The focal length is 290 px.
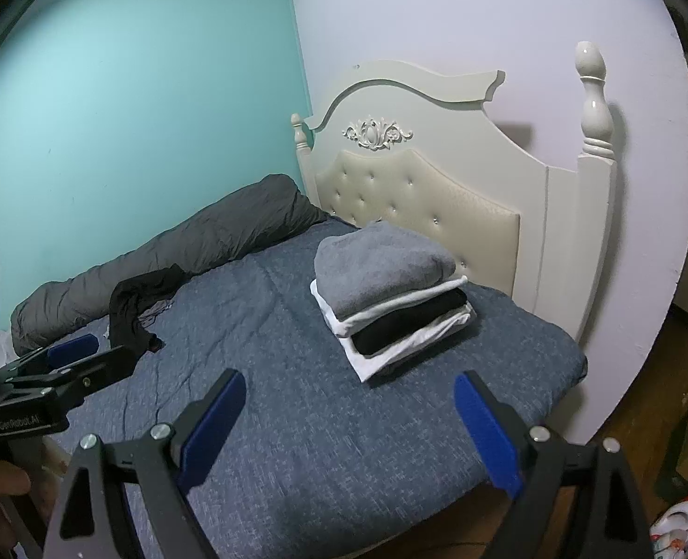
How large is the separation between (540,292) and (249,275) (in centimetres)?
95.7

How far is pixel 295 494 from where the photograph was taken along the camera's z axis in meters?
0.335

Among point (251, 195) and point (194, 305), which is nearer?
point (194, 305)

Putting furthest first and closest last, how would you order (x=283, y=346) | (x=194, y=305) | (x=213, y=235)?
(x=213, y=235)
(x=194, y=305)
(x=283, y=346)

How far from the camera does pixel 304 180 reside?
1.517 meters

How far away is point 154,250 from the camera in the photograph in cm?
111.2

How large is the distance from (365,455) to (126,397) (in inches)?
25.53

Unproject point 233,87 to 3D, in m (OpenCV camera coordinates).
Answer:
(-0.576, -1.001, 1.165)

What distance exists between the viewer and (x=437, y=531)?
1.956 ft

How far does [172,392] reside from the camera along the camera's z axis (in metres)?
0.579

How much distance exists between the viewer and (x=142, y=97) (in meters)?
0.958

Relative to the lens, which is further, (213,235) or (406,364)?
(213,235)

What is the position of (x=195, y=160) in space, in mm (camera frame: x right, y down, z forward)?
(-754, -613, 1230)

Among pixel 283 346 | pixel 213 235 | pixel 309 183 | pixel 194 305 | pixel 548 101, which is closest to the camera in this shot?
pixel 548 101

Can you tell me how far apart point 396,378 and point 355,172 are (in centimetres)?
77.7

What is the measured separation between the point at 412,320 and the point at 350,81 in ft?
2.634

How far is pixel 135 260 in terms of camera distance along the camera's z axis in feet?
3.508

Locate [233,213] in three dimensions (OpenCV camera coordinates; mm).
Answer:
(-495, -300, 1196)

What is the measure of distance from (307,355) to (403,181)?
55.2 centimetres

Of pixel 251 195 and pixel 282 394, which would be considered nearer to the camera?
pixel 282 394

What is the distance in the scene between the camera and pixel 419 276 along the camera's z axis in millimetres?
466

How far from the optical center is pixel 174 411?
528 mm

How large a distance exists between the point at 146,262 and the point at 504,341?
1.346m
